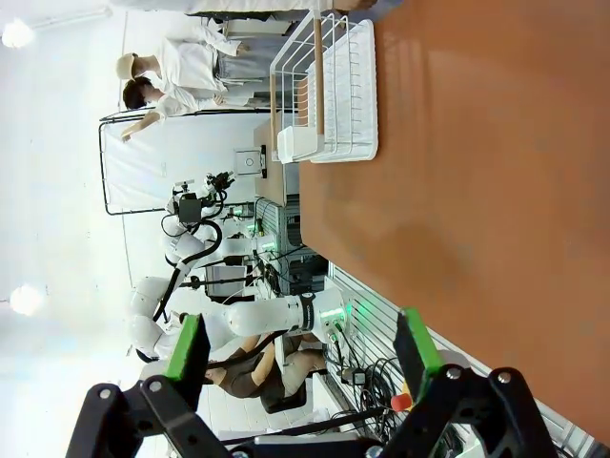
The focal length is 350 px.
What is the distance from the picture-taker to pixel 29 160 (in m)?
3.508

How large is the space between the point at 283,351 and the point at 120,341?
3000mm

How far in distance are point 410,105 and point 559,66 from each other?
0.318 m

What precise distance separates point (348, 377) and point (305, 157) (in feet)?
2.435

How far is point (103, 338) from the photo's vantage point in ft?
13.408

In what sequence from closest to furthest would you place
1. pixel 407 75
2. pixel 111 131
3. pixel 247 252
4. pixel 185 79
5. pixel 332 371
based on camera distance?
1. pixel 407 75
2. pixel 332 371
3. pixel 185 79
4. pixel 247 252
5. pixel 111 131

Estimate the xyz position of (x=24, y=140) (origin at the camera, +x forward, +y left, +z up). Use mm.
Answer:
(3446, 3825, 1288)

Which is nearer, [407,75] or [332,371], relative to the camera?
[407,75]

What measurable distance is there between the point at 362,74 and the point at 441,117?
0.272m

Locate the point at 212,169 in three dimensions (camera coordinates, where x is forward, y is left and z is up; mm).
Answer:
(3510, 984, 695)

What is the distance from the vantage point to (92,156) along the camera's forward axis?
3.845m

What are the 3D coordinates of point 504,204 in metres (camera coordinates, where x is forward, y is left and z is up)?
(0.390, -0.254, 0.039)

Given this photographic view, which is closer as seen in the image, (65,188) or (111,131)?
(111,131)

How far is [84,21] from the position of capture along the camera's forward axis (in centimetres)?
348.8

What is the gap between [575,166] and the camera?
0.279m

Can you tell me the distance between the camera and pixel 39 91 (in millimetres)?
3431

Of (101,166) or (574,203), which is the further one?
(101,166)

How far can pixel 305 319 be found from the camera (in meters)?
1.128

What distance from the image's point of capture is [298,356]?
267.4cm

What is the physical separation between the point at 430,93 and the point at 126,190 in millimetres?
3488

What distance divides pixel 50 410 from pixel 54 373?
65.3 cm

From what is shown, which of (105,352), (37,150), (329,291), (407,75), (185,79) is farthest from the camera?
(105,352)

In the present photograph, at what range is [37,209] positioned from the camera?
3632 millimetres
